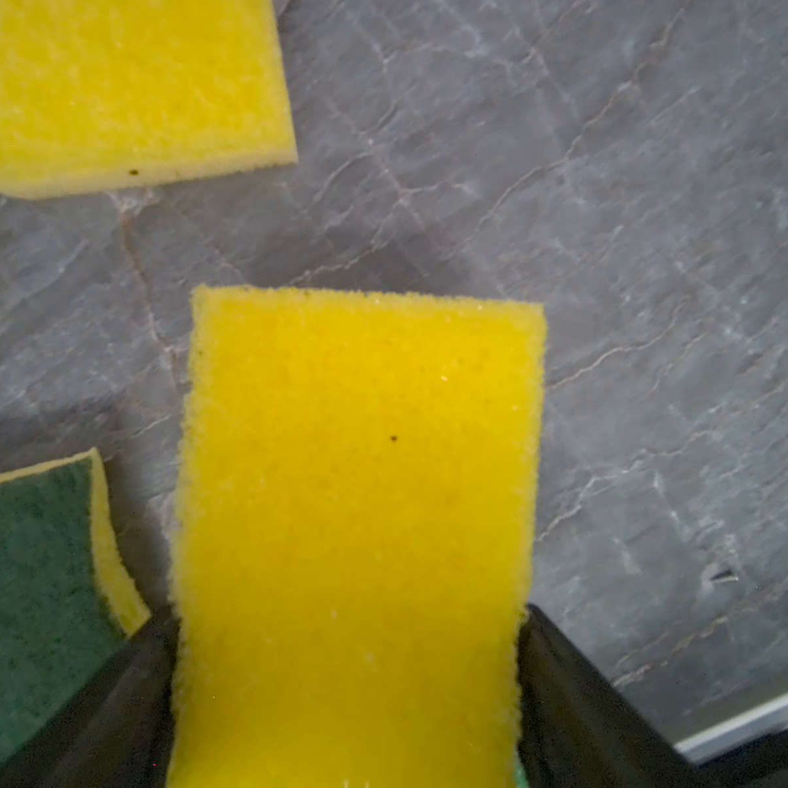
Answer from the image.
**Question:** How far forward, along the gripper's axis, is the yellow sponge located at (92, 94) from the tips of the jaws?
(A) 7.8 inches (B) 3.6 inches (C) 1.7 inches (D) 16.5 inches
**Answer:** (C) 1.7 inches

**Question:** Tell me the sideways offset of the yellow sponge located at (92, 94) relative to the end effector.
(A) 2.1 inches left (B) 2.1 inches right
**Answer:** (A) 2.1 inches left

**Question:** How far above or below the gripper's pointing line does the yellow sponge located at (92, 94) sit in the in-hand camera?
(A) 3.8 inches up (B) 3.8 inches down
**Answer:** (A) 3.8 inches up

